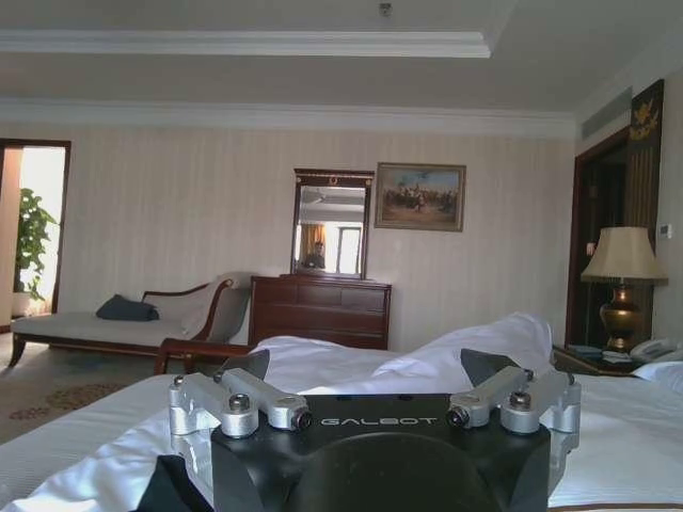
Q: Work out how far pixel (499, 122) is from pixel (298, 81).
A: 1.82 m
B: 0.91 m
A: A
Q: which one closer to camera, pixel (120, 129) or pixel (316, 29)?
A: pixel (316, 29)
B: pixel (120, 129)
A: A
Q: What depth would a depth sensor at the camera report for pixel (409, 380)?
A: 0.71 m
B: 0.50 m
C: 0.35 m
D: 1.02 m
A: A
Q: I'm wondering how far pixel (342, 100) is from pixel (120, 129).
A: 5.66 m
B: 2.21 m
C: 3.53 m
D: 1.38 m
A: B
Q: What's the camera depth reading for pixel (342, 100)?
A: 6.76 m
B: 3.72 m
C: 2.05 m
D: 1.13 m
A: B
